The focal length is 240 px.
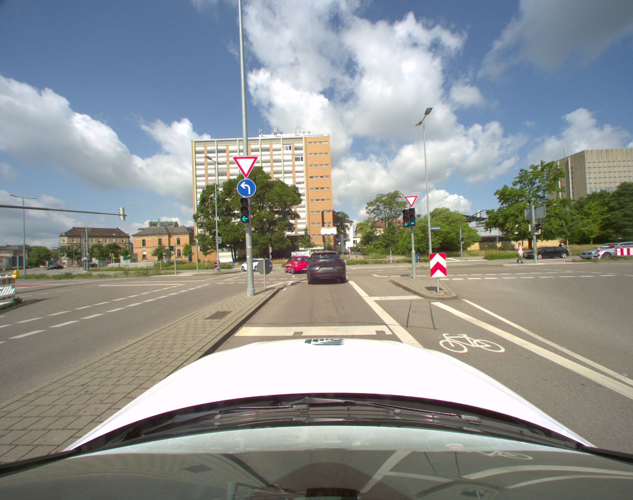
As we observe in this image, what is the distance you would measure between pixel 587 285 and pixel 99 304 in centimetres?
1711

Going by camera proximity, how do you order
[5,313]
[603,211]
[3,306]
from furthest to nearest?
[603,211]
[3,306]
[5,313]

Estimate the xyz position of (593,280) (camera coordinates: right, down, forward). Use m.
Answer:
(10.26, 1.19, 8.93)

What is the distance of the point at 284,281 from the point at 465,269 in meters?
11.8

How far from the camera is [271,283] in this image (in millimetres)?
12030

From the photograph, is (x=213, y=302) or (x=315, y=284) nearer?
(x=213, y=302)

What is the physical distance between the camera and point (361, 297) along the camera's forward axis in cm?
766

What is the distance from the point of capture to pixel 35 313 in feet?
25.4

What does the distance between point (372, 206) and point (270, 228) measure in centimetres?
3091

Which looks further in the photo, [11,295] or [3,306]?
[11,295]

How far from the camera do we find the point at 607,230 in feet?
136

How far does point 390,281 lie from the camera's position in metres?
10.9

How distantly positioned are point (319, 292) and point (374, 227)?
6613cm

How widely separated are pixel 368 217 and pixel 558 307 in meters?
61.1

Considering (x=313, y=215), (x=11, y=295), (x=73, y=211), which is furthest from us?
(x=313, y=215)

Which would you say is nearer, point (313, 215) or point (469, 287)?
point (469, 287)

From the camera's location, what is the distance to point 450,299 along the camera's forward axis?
6.93 m

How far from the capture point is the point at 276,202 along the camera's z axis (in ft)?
151

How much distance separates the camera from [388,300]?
7096mm

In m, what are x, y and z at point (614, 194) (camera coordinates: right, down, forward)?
(52.98, -9.59, 42.82)

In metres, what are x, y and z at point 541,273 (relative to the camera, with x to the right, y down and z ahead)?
(10.63, 1.18, 11.44)

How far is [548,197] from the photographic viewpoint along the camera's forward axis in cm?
3933

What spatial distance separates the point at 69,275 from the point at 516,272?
44927mm
